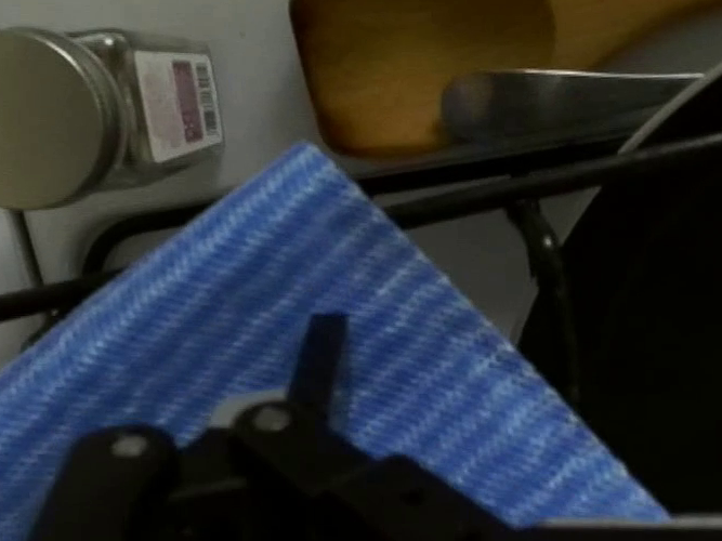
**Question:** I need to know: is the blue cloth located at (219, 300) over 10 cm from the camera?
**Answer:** yes

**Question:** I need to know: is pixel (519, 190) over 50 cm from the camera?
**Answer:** no

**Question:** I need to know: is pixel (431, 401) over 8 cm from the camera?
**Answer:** yes

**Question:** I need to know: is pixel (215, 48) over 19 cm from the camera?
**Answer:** yes

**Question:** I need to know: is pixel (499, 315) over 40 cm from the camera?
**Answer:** no

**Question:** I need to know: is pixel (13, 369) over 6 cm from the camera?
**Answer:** yes

